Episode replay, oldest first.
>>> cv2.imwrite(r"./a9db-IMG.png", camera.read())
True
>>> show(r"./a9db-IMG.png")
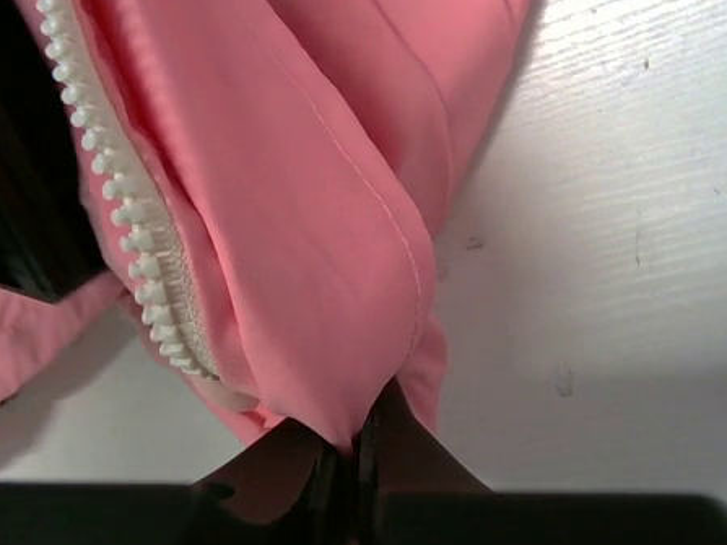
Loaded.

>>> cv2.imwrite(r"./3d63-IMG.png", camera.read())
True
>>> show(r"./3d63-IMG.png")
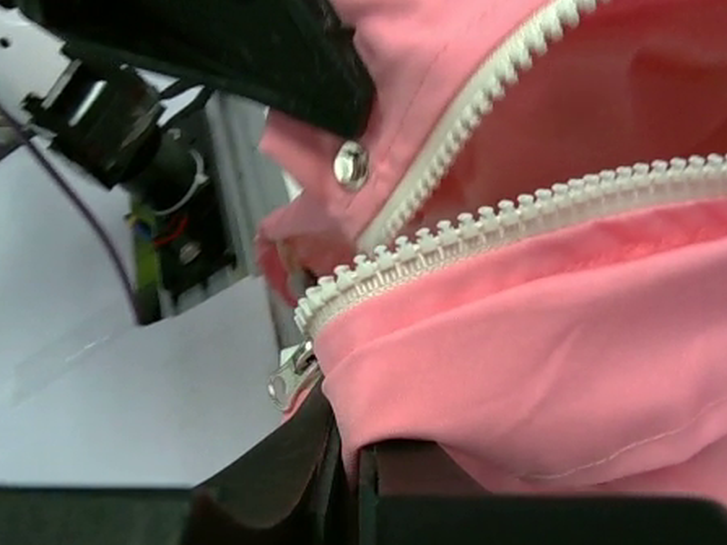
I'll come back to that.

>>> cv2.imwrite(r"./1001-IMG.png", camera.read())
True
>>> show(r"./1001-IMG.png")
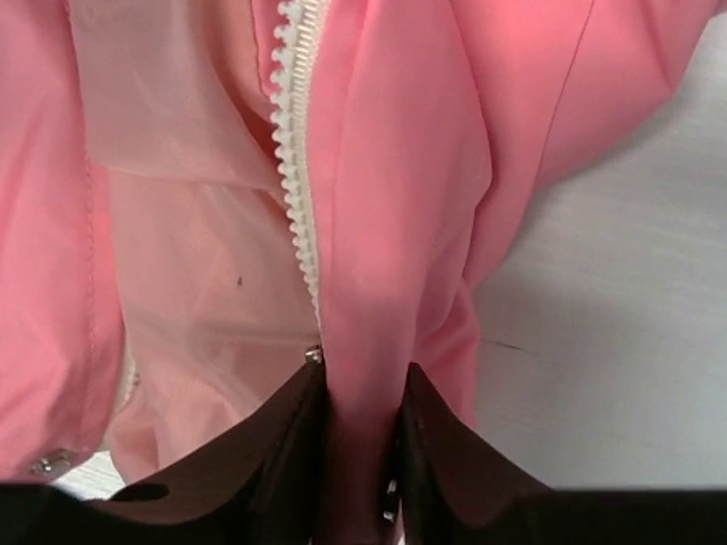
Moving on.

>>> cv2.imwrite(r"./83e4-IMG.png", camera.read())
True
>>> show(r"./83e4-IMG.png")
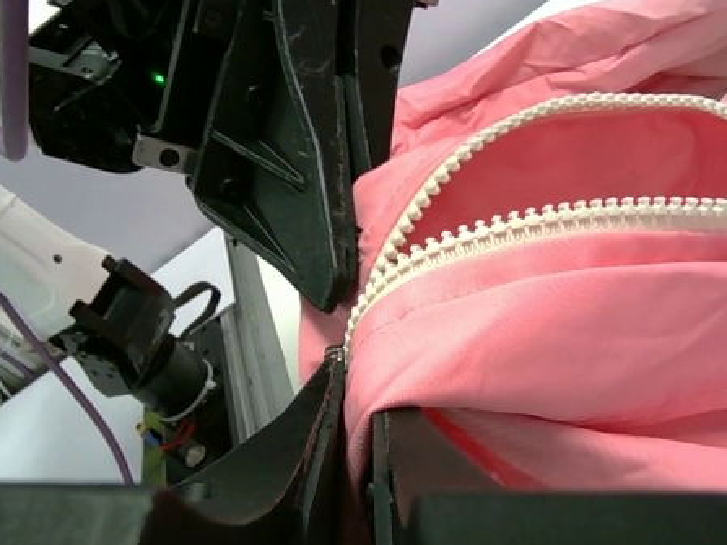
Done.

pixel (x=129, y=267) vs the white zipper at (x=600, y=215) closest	the white zipper at (x=600, y=215)
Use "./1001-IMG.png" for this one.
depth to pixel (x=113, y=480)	24.9 centimeters
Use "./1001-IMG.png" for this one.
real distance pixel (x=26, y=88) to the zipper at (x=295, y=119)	8.0 centimeters
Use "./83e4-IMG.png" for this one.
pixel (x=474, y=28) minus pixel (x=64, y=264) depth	33.6 centimeters
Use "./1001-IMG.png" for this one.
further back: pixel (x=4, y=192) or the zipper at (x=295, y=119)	pixel (x=4, y=192)
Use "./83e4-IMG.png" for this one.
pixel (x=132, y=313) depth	49.5 centimeters
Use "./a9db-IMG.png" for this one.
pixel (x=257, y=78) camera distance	12.5 centimeters
